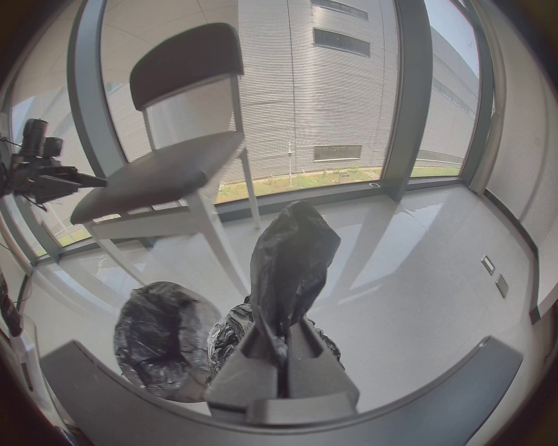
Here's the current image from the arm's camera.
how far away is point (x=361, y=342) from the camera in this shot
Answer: approximately 327 mm
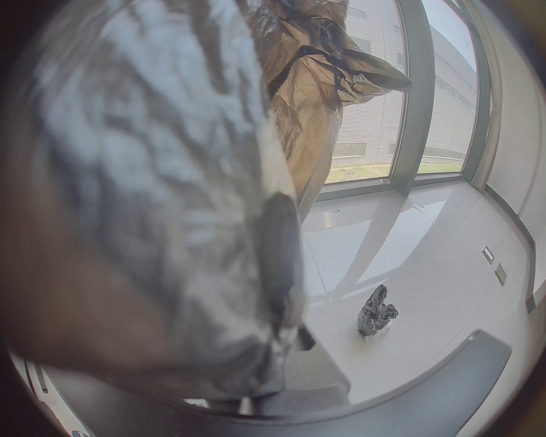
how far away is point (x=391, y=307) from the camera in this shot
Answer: approximately 263 mm
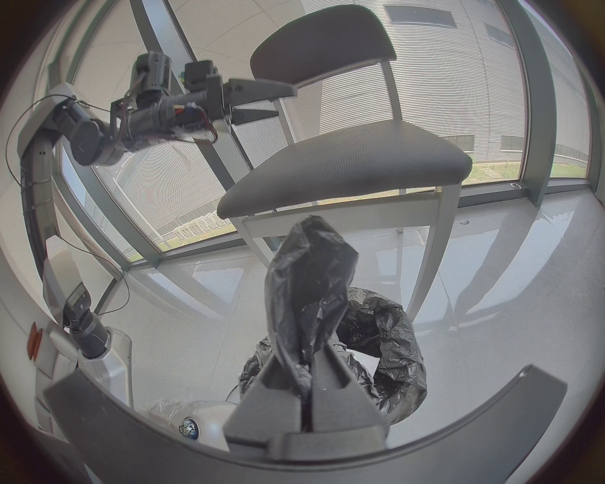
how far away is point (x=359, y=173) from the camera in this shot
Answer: approximately 140 mm
